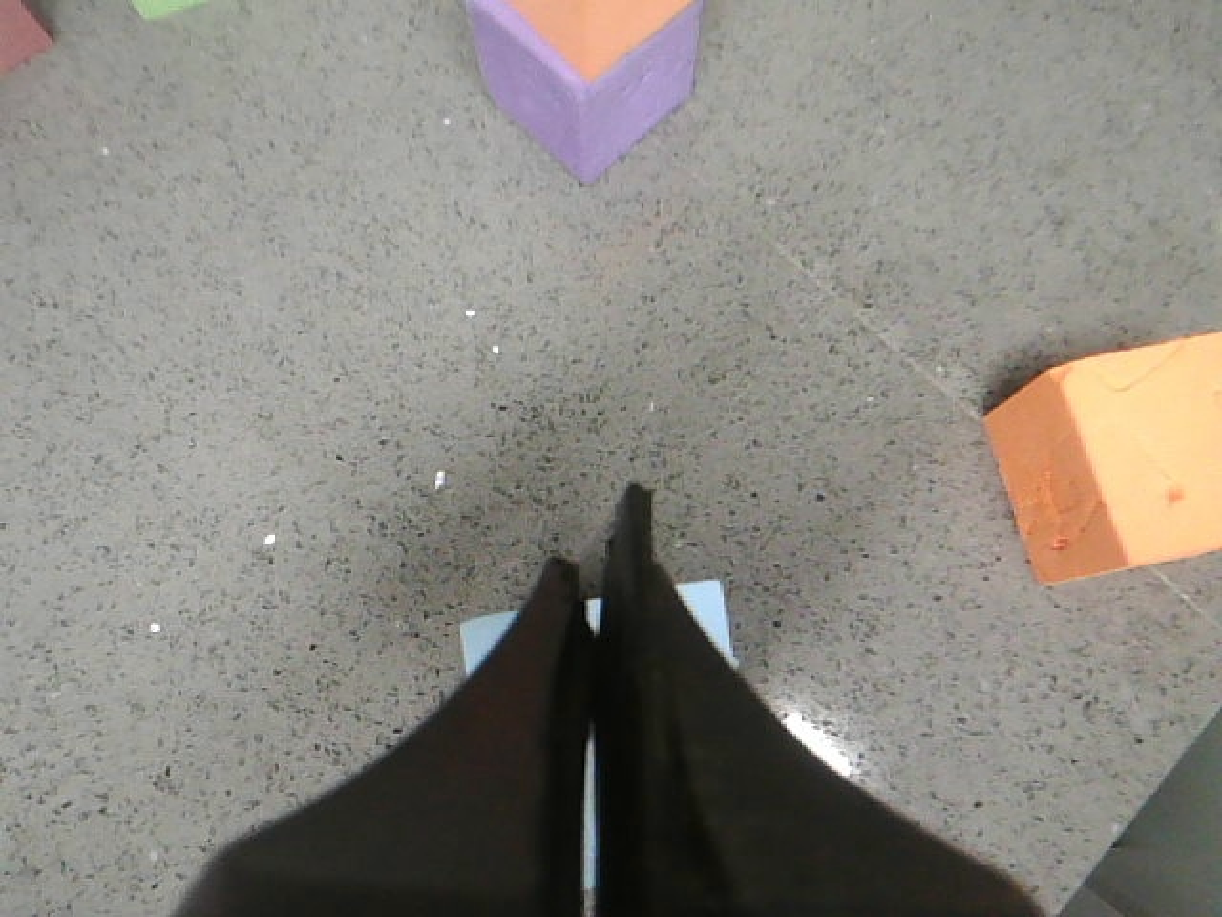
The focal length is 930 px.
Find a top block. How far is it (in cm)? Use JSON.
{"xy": [592, 33], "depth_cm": 29.0}
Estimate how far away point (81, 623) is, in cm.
32.5
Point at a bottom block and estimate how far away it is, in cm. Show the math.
Location: (587, 123)
Edge pixels: (491, 91), (690, 91)
Apparent span = 690 - 491 = 199 px
Physical span: about 7.8 cm
Distance = focal length * physical span / apparent span = 930 * 7.8 / 199 = 36.5 cm
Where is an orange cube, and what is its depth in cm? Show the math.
Location: (1110, 444)
Edge pixels: (1099, 357), (1139, 565)
Apparent span = sqrt((1139 - 1099)^2 + (565 - 357)^2) = 212 px
Physical span: about 6.2 cm
Distance = focal length * physical span / apparent span = 930 * 6.2 / 212 = 27.2 cm
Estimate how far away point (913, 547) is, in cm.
33.0
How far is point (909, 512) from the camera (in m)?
0.334
